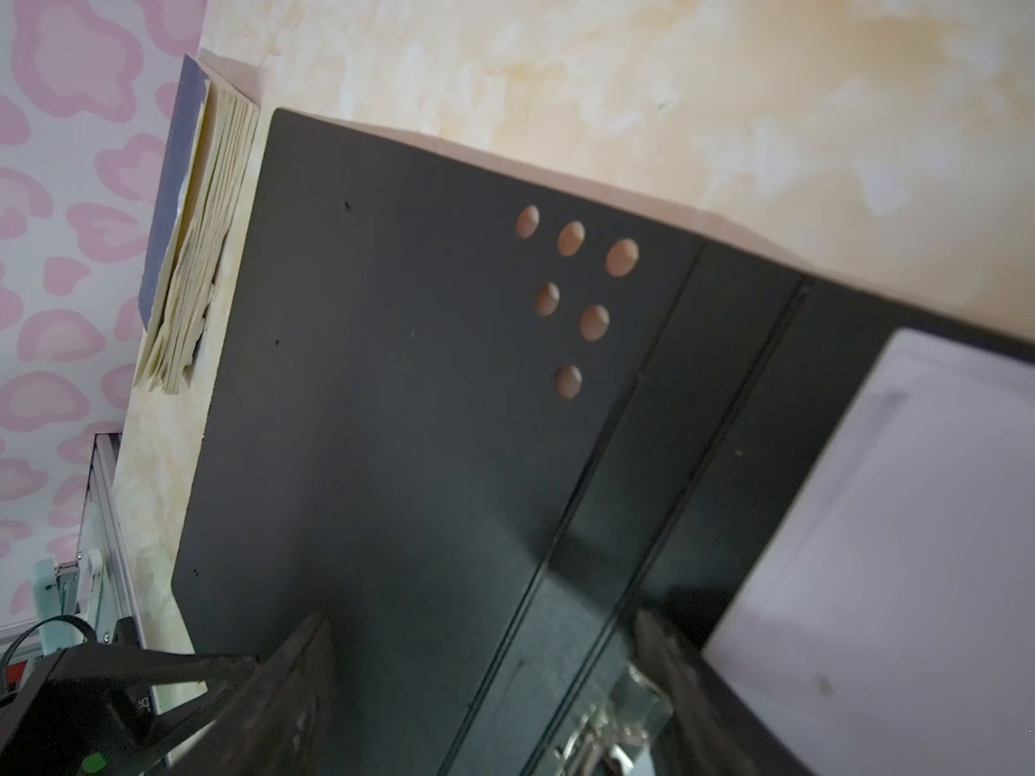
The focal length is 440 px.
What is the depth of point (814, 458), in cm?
7.7
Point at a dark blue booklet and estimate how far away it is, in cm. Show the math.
Location: (180, 201)
Endpoints: (161, 388), (222, 79)
Size in pixels = sqrt((222 - 161)^2 + (388 - 79)^2) = 315 px
True size: about 18.6 cm
Depth = focal length * true size / size in pixels = 440 * 18.6 / 315 = 26.0 cm
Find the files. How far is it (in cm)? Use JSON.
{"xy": [940, 537], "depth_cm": 6.6}
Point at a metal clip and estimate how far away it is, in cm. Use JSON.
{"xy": [616, 726], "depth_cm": 9.7}
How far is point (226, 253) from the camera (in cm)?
26.6
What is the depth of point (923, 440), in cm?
6.7
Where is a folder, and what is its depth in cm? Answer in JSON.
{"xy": [402, 403], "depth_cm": 14.6}
